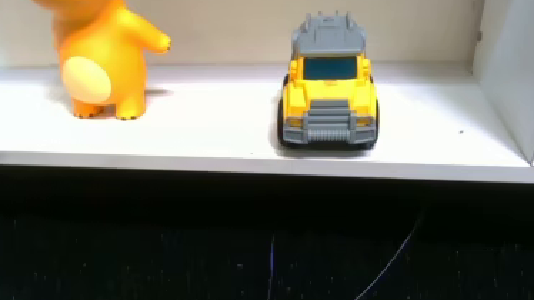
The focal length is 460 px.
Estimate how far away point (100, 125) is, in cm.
36.1
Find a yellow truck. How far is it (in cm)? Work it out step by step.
Pixel: (329, 103)
Edge pixels: (284, 79), (373, 82)
Span in the image = sqrt((373 - 284)^2 + (82 - 79)^2) = 89 px
Real span ≈ 5.4 cm
Depth = focal length * real span / span in the image = 460 * 5.4 / 89 = 27.9 cm
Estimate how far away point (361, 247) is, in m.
0.357
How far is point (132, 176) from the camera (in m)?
0.478
